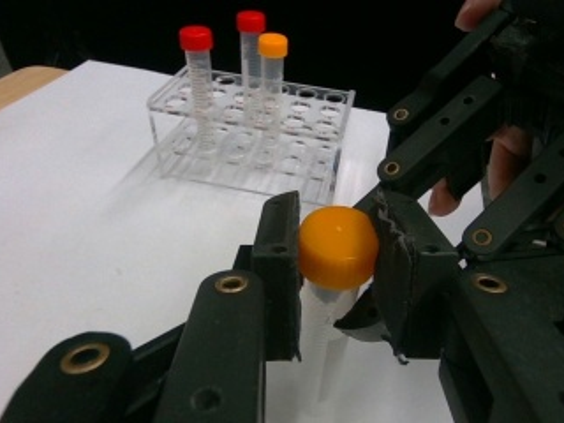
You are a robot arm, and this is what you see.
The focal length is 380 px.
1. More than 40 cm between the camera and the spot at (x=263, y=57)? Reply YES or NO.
NO
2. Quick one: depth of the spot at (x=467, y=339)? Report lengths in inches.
2.4 in.
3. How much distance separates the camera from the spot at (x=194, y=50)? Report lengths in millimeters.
Somewhere near 267 mm.
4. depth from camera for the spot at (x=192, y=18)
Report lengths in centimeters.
Close to 97.9 cm.
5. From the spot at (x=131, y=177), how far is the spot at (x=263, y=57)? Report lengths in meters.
Straight line: 0.159 m.
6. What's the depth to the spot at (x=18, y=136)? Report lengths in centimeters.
Approximately 38.5 cm.
